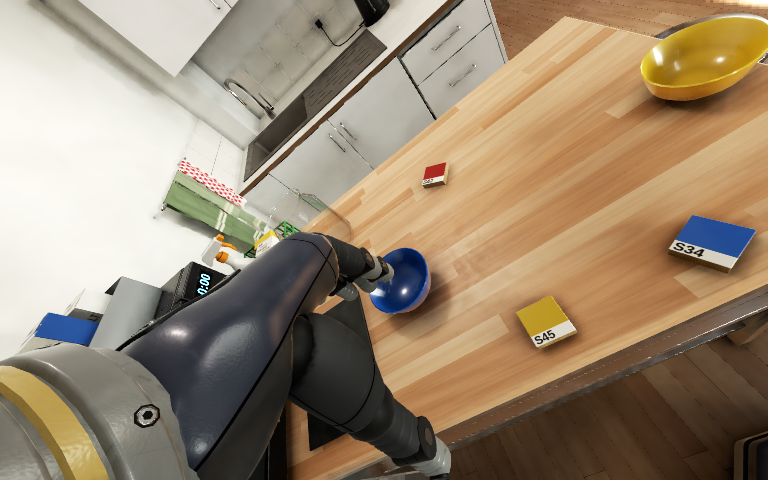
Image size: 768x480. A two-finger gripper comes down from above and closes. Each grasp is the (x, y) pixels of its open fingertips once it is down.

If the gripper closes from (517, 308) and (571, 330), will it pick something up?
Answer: No

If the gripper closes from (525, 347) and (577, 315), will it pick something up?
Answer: Yes

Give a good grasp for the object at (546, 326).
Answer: [[521, 334], [571, 311]]

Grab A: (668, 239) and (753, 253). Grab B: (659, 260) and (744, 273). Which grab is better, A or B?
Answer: A

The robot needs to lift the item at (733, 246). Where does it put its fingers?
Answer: [[691, 269], [724, 220]]

